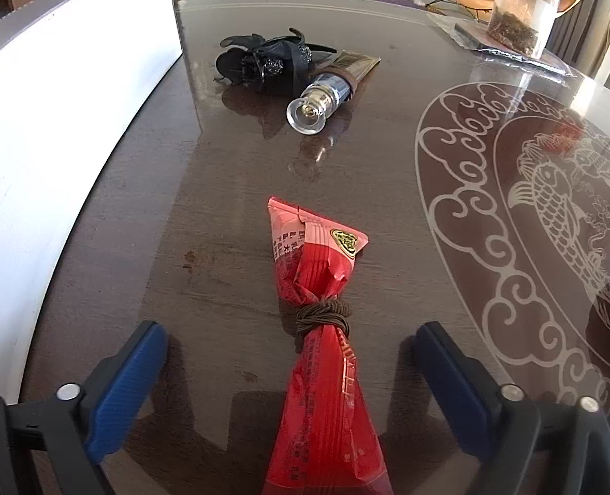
The black hair accessory at [264, 59] sits 17.9 centimeters from the camera.
The dark table at [233, 168] appears at a camera distance of 16.3 centimeters.
Subtracting the depth of pixel [405, 303] from that of pixel [189, 203] gives 2.2 centimeters.
Looking through the camera, pixel [398, 53] is about 25.0 centimeters away.
From the lens, the silver tube at [322, 100] is about 15.8 centimeters away.
Between pixel [405, 76] and the red snack packet at [322, 375], the one that lies farther from the camera is pixel [405, 76].
The range from the camera to pixel [528, 222] is 15.4 centimeters.
The z-distance from the camera to pixel [389, 57] is 24.3 centimeters.
